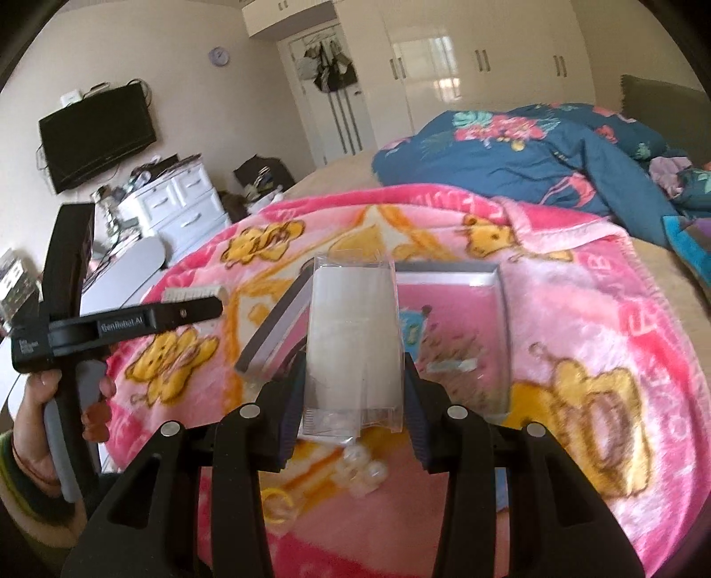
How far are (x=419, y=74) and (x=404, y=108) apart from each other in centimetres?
39.1

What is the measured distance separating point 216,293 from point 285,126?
10.425ft

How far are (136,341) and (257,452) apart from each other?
0.601m

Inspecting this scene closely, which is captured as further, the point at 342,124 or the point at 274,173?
the point at 342,124

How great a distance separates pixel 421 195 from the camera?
1.843 feet

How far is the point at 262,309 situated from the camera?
1.469ft

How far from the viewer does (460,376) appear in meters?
0.237

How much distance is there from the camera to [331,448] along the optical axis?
233mm

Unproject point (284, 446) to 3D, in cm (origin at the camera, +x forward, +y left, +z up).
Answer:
(6.8, 2.0, -4.4)

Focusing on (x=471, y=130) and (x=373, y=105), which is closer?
(x=471, y=130)

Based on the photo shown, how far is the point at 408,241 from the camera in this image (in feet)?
1.667

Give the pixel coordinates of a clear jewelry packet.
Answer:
(353, 347)

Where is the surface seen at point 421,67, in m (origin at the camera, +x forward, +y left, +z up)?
(1.794, -0.618, 2.035)

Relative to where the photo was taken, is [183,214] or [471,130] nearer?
[471,130]

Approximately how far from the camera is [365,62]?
1889mm

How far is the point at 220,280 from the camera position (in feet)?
1.839

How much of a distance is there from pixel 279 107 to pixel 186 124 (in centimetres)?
138.7

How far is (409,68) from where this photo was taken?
1829mm
